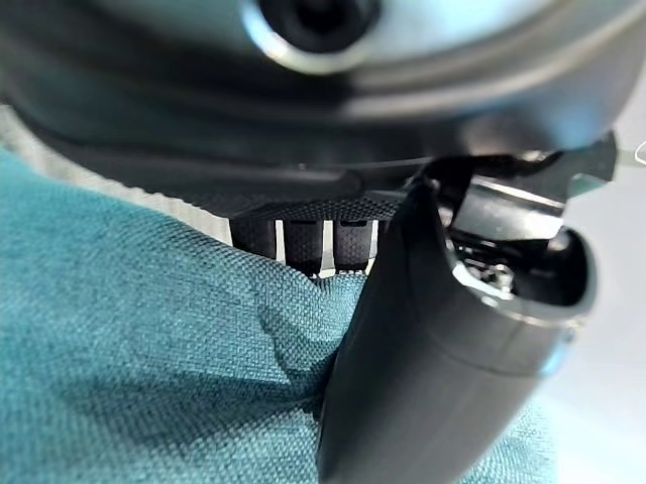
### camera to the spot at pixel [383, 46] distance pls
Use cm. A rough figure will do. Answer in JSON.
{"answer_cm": 5}

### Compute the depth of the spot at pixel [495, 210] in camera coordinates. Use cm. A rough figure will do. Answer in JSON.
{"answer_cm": 7}

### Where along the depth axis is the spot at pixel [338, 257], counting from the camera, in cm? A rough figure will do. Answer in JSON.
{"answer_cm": 13}

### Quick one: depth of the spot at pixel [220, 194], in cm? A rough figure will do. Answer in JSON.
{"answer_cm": 7}

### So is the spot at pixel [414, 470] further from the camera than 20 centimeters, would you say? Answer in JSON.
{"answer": false}

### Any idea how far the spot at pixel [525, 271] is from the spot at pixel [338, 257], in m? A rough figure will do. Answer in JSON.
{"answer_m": 0.07}

